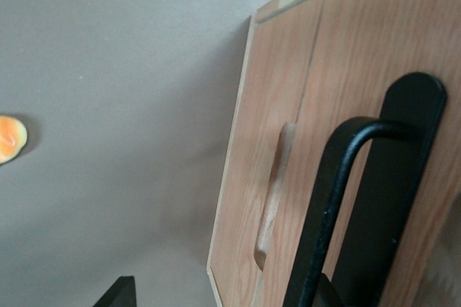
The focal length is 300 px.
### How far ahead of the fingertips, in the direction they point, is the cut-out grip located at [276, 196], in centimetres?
Around 7.4 cm.

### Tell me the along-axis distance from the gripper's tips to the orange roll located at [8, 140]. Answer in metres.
Around 0.130 m.

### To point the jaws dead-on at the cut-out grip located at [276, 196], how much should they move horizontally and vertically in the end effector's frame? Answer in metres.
Right by 0.039 m, up by 0.020 m.

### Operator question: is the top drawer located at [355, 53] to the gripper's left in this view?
No.

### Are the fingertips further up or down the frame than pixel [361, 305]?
Up.

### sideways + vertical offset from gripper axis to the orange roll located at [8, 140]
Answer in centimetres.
Left by 21.1 cm, up by 6.1 cm.

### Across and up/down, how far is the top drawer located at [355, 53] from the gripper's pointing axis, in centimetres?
Right by 7.3 cm, up by 11.5 cm.

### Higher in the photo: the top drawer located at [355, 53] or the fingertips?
The top drawer located at [355, 53].

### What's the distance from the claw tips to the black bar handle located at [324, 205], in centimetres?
Around 7.5 cm.

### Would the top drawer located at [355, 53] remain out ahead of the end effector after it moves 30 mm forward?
No.

